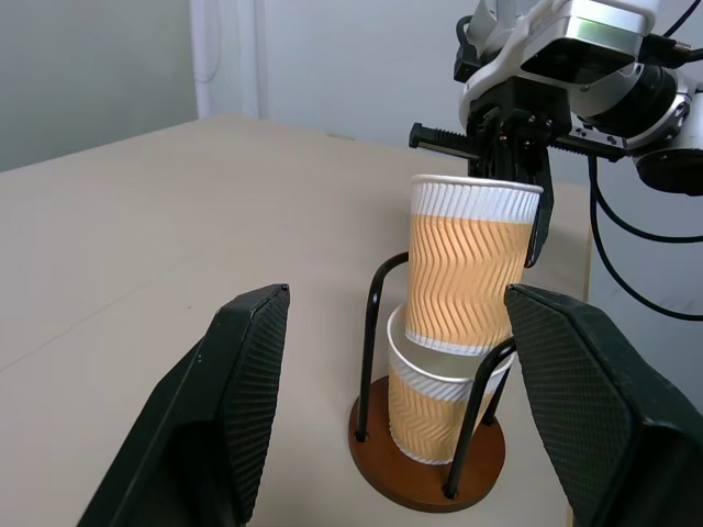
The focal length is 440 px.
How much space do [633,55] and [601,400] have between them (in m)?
0.194

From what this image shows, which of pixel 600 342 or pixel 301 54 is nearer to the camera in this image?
pixel 600 342

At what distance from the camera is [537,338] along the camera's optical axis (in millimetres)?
88

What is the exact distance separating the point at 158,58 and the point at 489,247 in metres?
0.941

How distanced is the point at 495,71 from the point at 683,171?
202mm

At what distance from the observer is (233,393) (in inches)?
2.54

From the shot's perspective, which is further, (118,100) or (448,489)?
(118,100)

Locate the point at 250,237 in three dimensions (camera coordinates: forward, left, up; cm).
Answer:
(51.2, 11.9, 3.3)

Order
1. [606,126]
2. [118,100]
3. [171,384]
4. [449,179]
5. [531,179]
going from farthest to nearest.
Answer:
[118,100]
[606,126]
[531,179]
[449,179]
[171,384]

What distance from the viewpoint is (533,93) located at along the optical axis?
25.4cm

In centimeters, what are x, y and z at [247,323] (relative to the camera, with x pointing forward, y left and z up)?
(7.5, 1.8, -1.0)

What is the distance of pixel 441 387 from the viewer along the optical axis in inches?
9.08

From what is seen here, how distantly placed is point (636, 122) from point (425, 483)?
315 mm

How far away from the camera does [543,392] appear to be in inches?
3.34

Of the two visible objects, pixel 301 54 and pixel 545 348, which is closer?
pixel 545 348

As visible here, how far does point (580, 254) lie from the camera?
1.627 feet

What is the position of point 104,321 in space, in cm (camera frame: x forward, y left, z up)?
(38.2, 21.9, -4.9)

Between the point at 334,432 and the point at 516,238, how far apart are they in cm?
18.2

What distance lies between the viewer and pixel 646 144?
0.349 meters

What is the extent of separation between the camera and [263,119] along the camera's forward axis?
1005 millimetres

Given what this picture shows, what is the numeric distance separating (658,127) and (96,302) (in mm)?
508

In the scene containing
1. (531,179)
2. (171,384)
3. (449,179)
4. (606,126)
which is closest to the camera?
(171,384)

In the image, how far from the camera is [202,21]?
918 millimetres
